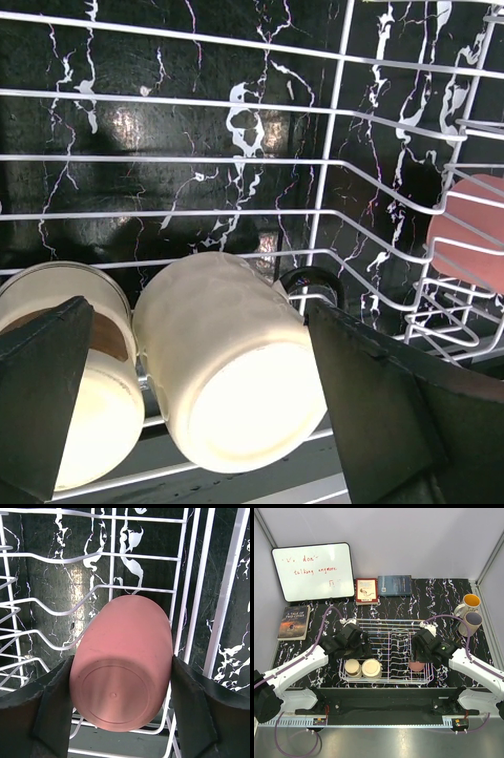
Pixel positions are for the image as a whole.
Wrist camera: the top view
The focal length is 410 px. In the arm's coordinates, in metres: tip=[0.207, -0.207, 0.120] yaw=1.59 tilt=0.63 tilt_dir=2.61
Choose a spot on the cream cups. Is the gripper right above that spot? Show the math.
Cream cups: at (233, 368)
Going straight down, the gripper lands at: (138, 230)
Offset right in the image ≈ 0.014 m
Offset up in the image ≈ -0.030 m
Image right, in the arm's axes = (cos(yaw), sin(yaw)) = (cos(1.59), sin(1.59)) = (-0.019, 1.000)
Image up, in the arm's axes = (-sin(yaw), cos(yaw)) = (-1.000, -0.019)
Move = offset right * image right + offset up * image up = 0.014 * (-0.019, 1.000) + (-0.030) * (-1.000, -0.019) = (0.030, 0.015) m
New position = tip + move = (0.207, -0.207) + (0.030, 0.015) = (0.237, -0.192) m
Distance to move = sqrt(0.030^2 + 0.015^2) = 0.034 m
Lined up (within 0.02 m)? 0.034 >= 0.02, so no
